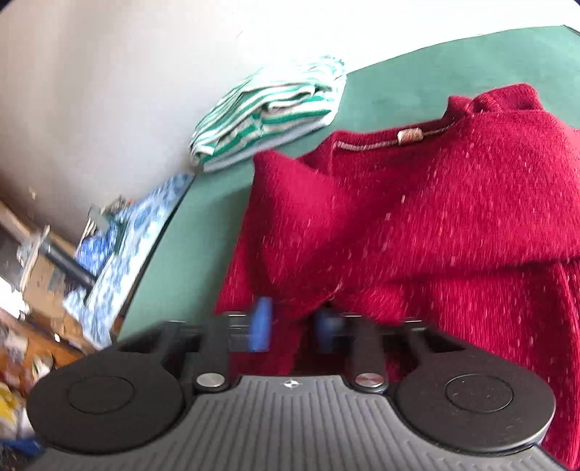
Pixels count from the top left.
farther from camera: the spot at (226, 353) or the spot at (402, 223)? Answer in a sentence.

Of the two, the spot at (226, 353) and the spot at (402, 223), the farther is the spot at (402, 223).

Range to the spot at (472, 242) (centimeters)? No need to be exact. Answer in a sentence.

In this image, the depth of the spot at (472, 242) is roughly 10 centimetres.

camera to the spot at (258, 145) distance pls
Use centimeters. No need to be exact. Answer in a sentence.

Relative to the camera, the spot at (258, 145) sits at a depth of 32 centimetres.

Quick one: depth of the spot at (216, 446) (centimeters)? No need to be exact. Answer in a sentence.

In camera coordinates, the spot at (216, 446) has a depth of 4 centimetres.

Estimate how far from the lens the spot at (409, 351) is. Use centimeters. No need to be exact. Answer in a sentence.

The spot at (409, 351) sits 7 centimetres from the camera.

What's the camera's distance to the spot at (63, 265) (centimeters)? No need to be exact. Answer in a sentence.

The scene depth at the spot at (63, 265) is 53 centimetres.

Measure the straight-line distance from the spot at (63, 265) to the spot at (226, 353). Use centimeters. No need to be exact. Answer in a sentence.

A straight line from the spot at (63, 265) to the spot at (226, 353) would be 75 centimetres long.

